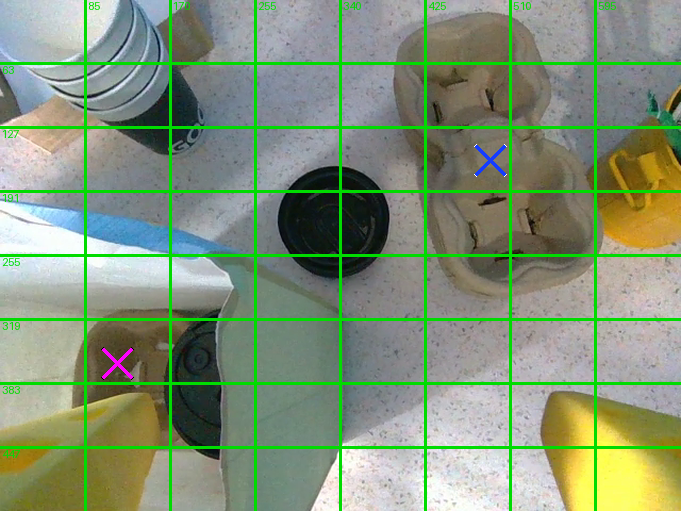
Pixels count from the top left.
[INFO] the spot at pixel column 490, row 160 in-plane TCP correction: right 10cm / up 1cm
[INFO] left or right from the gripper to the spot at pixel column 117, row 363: left
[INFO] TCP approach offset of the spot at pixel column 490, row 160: 23cm
